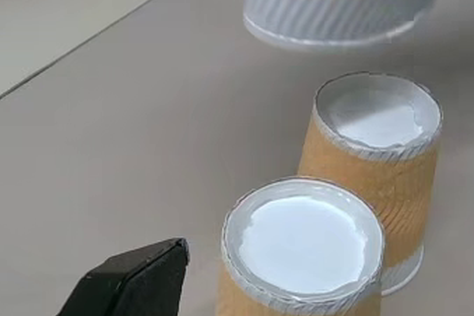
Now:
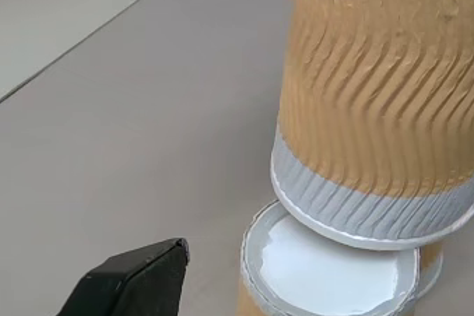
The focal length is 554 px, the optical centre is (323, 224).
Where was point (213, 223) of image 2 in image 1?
[207, 210]
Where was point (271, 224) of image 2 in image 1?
[254, 208]
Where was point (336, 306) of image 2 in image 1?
[303, 286]
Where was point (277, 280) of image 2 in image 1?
[253, 257]
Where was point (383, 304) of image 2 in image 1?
[347, 285]
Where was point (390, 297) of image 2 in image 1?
[355, 279]
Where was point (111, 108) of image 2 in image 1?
[119, 98]
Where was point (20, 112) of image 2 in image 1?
[34, 98]
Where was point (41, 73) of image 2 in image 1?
[56, 62]
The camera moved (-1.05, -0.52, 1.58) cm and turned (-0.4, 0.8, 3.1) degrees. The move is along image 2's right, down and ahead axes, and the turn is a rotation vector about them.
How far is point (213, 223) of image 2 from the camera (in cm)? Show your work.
Match in image 1: (207, 210)
Lens distortion: small
Without the rotation = (207, 210) rotated by (0.4, -0.8, -3.1) degrees = (198, 213)
Parallax in x = 198 - 213 = -15 px
Pixels from centre = 198 - 323 = -125 px
Depth = (focal length * move right - pixels from centre * move ahead) / parallax = (554 * (-1.05) - (-125) * 1.58) / (-15) = (-581.7 - (-197.5)) / (-15) = -384.2 / (-15) = 25.6 cm
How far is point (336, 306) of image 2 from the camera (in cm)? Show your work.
Match in image 1: (303, 286)
Lens distortion: small
Without the rotation = (303, 286) rotated by (0.4, -0.8, -3.1) degrees = (299, 283)
Parallax in x = 299 - 336 = -37 px
Pixels from centre = 299 - 323 = -24 px
Depth = (focal length * move right - pixels from centre * move ahead) / parallax = (554 * (-1.05) - (-24) * 1.58) / (-37) = (-581.7 - (-37.92)) / (-37) = -543.78 / (-37) = 14.7 cm
